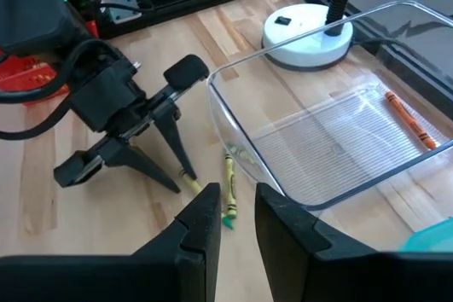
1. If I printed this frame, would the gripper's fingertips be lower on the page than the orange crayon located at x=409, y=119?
yes
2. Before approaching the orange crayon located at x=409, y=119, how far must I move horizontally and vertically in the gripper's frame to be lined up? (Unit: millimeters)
right: 207 millimeters, down: 20 millimeters
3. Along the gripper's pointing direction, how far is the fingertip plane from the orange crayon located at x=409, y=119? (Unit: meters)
0.208 meters
